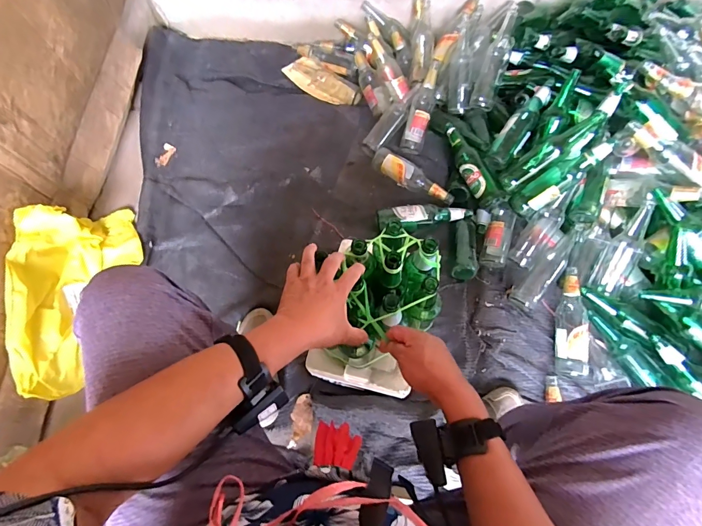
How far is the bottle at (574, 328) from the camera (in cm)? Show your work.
Endpoints: (572, 267), (572, 377)
Actual span ≈ 26.9 cm
Span in pixels = 377 − 267 = 110 px
Focal length ≈ 370 px
Distance from the camera = focal length × actual span ÷ span in pixels = 370 × 26.9 ÷ 110 = 90.5 cm
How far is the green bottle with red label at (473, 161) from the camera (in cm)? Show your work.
Endpoints: (446, 126), (495, 204)
Actual span ≈ 25.1 cm
Span in pixels = √((495 − 446)² + (204 − 126)²) = 92 px
Distance from the camera = focal length × actual span ÷ span in pixels = 370 × 25.1 ÷ 92 = 100.9 cm
